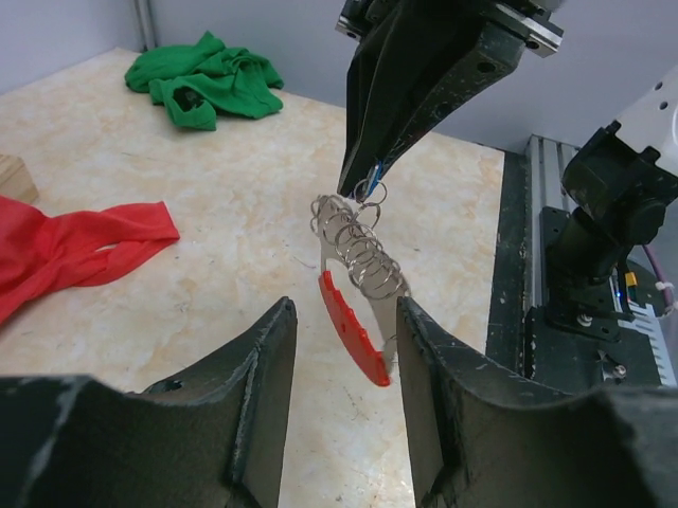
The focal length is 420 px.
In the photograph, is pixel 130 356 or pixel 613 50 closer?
pixel 130 356

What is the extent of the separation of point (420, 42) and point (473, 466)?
16.0 centimetres

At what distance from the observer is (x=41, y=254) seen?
36.5cm

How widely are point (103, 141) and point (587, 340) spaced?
1.977ft

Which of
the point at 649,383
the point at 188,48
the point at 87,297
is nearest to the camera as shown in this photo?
the point at 649,383

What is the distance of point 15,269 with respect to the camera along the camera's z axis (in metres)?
0.33

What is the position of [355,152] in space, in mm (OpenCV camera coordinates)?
(6, -56, 227)

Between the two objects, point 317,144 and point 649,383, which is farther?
point 317,144

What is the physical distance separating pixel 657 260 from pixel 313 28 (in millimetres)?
602

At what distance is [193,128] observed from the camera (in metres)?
0.58

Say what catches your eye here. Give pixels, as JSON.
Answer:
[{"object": "red strip", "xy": [352, 331]}]

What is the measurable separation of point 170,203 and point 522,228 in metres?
0.43

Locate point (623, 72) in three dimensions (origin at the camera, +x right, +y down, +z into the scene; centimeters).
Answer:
(40.3, -26.3, 59.1)

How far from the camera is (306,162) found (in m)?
0.55

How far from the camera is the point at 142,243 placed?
39.3 cm

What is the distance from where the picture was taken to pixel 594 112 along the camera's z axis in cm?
63.6

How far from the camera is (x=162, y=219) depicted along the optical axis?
411 millimetres

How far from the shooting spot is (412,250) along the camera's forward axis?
454 mm
